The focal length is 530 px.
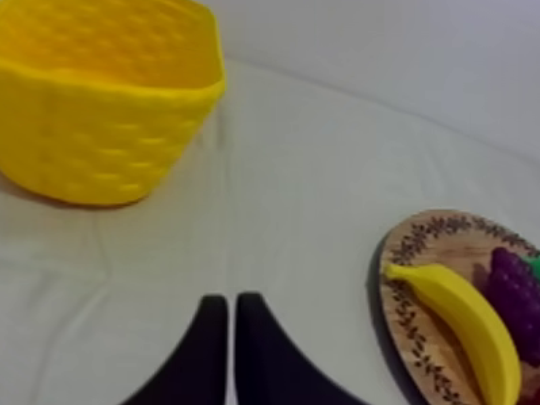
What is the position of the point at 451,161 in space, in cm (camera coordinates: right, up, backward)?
(25.2, 5.7, -69.7)

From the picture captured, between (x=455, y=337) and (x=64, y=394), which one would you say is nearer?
(x=64, y=394)

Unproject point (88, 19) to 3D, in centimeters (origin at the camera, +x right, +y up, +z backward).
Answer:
(-18.3, 19.0, -49.3)

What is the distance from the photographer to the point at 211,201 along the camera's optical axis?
472mm

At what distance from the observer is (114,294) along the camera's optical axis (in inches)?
13.95

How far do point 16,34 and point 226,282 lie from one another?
0.982ft

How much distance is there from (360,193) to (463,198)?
165 millimetres

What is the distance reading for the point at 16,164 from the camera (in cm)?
36.9

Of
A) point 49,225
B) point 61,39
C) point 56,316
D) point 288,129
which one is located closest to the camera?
point 56,316

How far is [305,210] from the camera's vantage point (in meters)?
0.504

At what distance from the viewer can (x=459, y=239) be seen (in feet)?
1.772

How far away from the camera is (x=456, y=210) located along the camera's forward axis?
607 mm

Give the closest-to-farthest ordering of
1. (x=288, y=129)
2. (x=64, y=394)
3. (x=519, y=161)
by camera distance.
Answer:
(x=64, y=394) < (x=288, y=129) < (x=519, y=161)

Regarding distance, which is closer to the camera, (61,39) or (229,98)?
(61,39)

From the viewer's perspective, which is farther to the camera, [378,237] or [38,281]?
[378,237]

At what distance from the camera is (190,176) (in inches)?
19.17

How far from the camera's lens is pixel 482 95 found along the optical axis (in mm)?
723

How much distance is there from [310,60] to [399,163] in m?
0.186

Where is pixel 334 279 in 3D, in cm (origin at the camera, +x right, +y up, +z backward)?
(5.6, -6.6, -44.5)

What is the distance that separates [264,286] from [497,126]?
0.529 metres

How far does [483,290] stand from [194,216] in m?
0.288

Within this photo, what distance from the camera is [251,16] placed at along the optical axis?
2.140 ft

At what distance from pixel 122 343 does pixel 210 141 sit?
0.265 m
